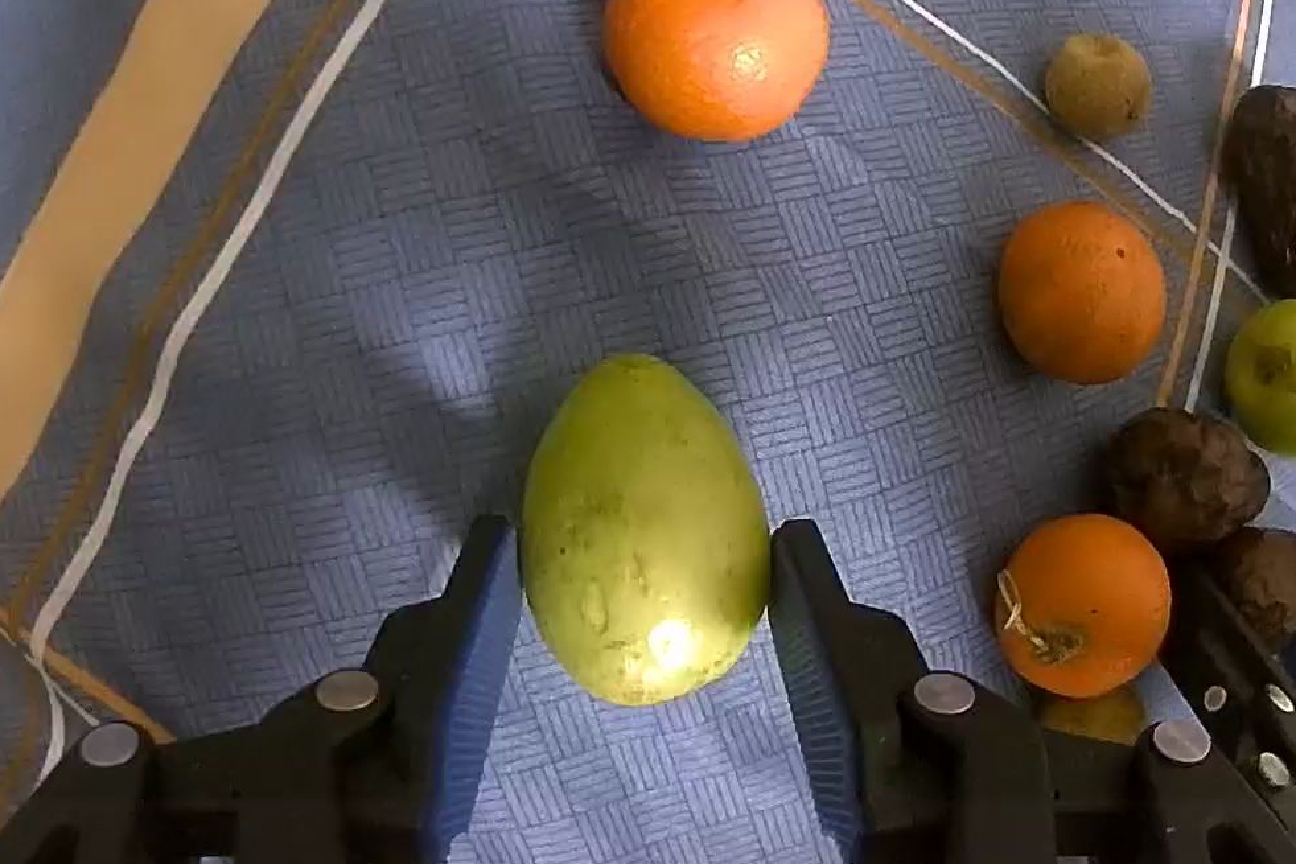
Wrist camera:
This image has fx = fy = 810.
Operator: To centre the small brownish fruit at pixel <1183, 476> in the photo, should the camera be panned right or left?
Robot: Right.
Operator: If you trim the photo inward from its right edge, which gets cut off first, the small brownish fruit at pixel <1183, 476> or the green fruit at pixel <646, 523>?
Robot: The small brownish fruit.
